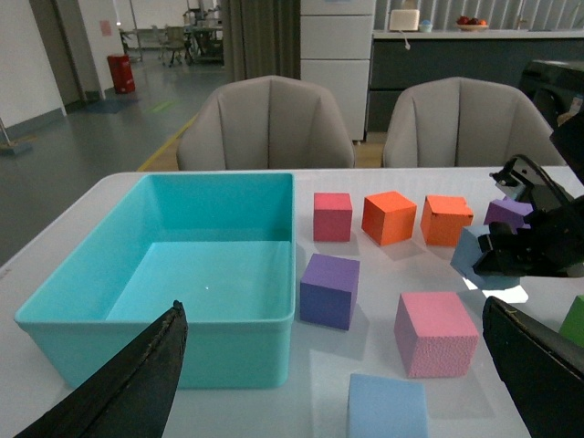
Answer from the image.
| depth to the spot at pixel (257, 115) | 1011 mm |
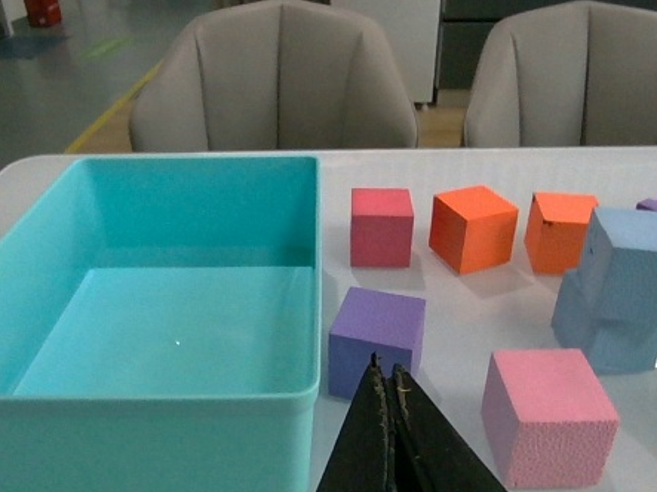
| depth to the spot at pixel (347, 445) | 78 mm |
